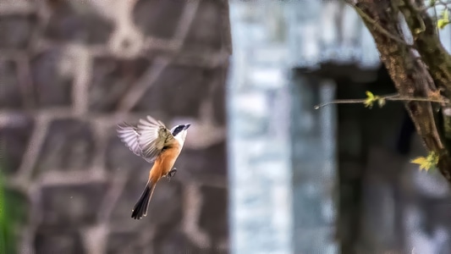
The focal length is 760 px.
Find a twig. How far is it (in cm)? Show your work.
Location: (382, 98)
Endpoints: (315, 107), (447, 100)
Size in the image = √((447 − 315)² + (107 − 100)²) = 132 px
Actual size ≈ 24.5 cm
Distance from the camera = focal length × actual size ÷ size in the image = 760 × 24.5 ÷ 132 = 141.1 cm
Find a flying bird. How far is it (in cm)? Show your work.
Location: (153, 152)
Endpoints: (146, 214), (156, 120)
Size in the image = √((156 − 146)² + (214 − 120)²) = 95 px
Actual size ≈ 23.4 cm
Distance from the camera = focal length × actual size ÷ size in the image = 760 × 23.4 ÷ 95 = 187.2 cm
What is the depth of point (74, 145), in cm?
193.0
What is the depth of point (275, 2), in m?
1.921
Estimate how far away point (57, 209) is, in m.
1.936
